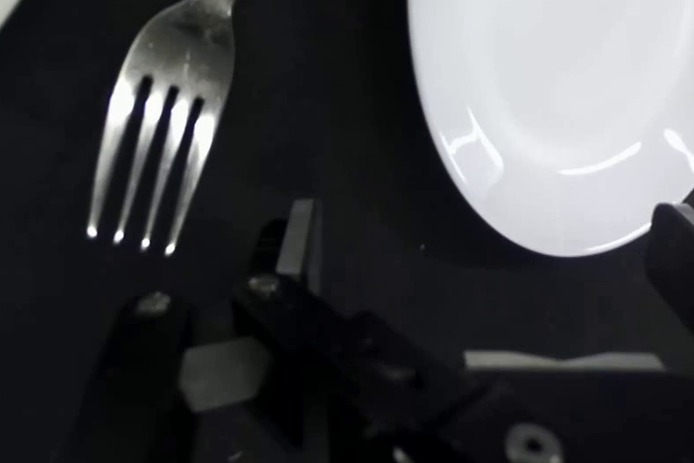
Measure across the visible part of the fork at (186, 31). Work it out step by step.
True size ≈ 2.0 cm
Edge pixels: (150, 19), (234, 47)
Apparent size = √((234 − 150)² + (47 − 19)²) = 89 px
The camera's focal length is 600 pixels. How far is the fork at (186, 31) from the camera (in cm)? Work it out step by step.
Distance = focal length × true size ÷ apparent size = 600 × 2.0 ÷ 89 = 13.5 cm
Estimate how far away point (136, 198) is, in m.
0.15
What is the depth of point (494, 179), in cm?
19.6
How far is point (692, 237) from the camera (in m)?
0.14
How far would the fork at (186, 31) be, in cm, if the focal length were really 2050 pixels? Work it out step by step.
Distance = focal length × true size ÷ apparent size = 2050 × 2.0 ÷ 89 = 46.1 cm
